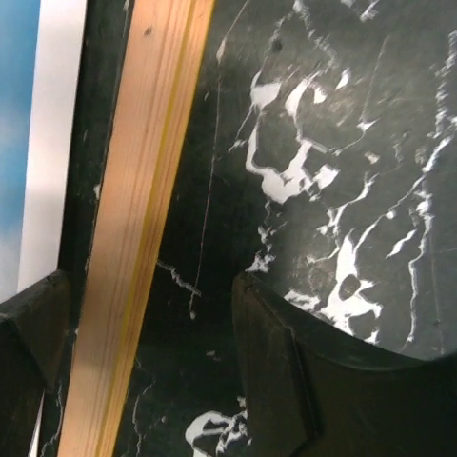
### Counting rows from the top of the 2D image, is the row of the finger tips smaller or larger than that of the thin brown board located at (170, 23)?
larger

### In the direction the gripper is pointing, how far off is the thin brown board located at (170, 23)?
5.0 cm

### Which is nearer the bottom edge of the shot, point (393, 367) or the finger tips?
point (393, 367)

